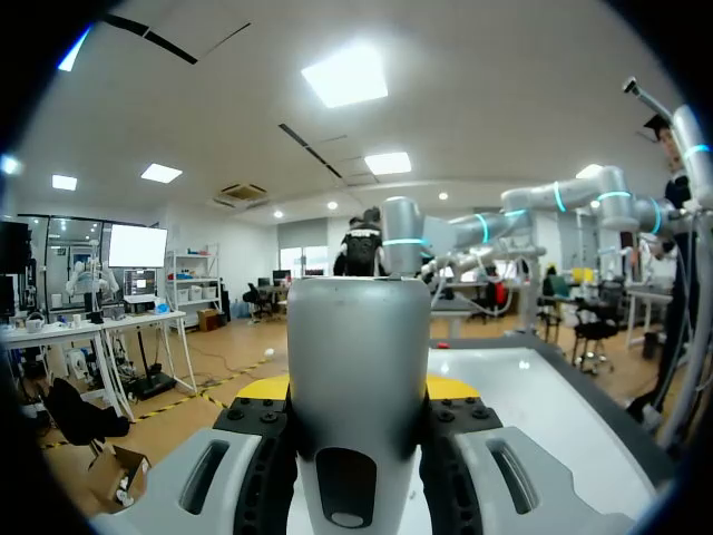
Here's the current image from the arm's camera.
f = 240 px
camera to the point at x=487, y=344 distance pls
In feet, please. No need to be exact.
~2ft.

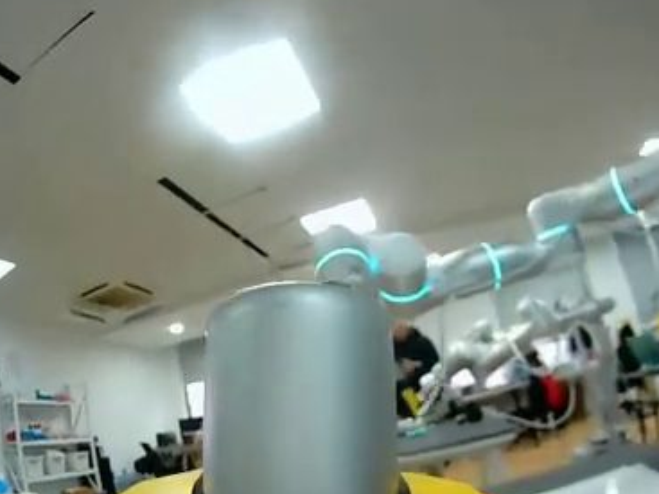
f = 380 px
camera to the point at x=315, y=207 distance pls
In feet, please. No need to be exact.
~11ft.

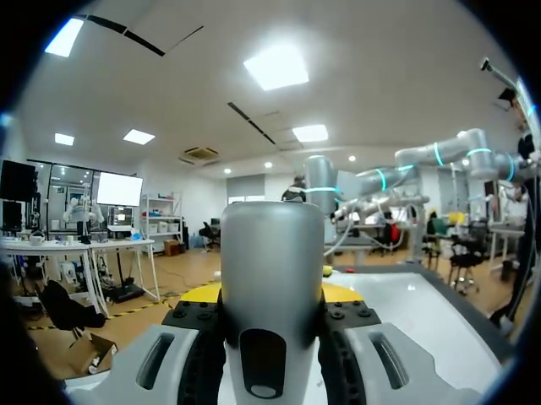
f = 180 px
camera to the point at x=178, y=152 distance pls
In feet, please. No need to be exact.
~12ft.

